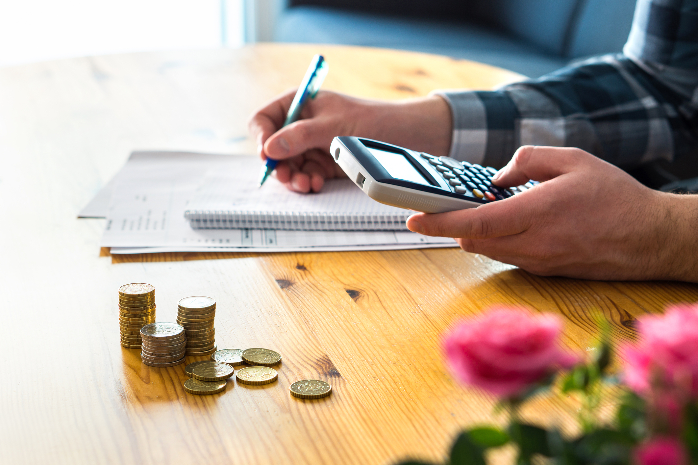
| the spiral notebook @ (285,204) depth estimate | 78.8 cm |
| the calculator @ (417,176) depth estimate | 67.2 cm |
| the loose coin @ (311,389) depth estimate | 55.0 cm |
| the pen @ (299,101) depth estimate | 83.5 cm |
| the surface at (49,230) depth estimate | 72.0 cm |
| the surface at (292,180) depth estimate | 83.0 cm |
